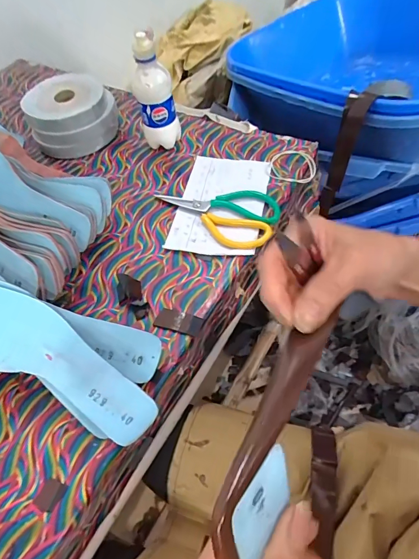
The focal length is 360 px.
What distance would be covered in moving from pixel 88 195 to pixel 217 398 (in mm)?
770

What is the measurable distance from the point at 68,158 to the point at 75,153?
16 mm

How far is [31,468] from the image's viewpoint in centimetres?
37.0

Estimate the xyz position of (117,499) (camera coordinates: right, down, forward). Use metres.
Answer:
(-0.103, 0.246, 0.405)

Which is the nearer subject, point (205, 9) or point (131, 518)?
point (131, 518)

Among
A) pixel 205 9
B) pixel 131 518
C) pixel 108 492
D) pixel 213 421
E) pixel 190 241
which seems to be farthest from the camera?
pixel 205 9

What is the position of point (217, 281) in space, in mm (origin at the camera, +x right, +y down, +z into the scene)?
(10, 3, 472)

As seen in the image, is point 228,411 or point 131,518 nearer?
point 228,411

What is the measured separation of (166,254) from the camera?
506mm

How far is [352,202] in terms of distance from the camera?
2.369ft

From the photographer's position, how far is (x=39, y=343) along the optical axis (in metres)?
0.369

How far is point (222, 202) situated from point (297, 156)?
0.161m

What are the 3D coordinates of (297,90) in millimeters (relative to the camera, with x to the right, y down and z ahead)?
(161, -344, 657)

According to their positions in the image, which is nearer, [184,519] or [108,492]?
[108,492]

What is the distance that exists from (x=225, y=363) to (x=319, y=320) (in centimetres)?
91.9

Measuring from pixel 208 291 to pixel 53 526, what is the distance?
0.290 metres

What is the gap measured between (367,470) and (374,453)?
0.020 meters

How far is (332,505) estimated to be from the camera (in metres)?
0.393

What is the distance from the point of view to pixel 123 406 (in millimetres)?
370

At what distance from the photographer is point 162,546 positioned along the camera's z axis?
0.440 meters

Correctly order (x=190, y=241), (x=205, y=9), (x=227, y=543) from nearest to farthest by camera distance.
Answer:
(x=227, y=543)
(x=190, y=241)
(x=205, y=9)

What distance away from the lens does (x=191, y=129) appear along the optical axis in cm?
65.1

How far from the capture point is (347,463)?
0.404 metres
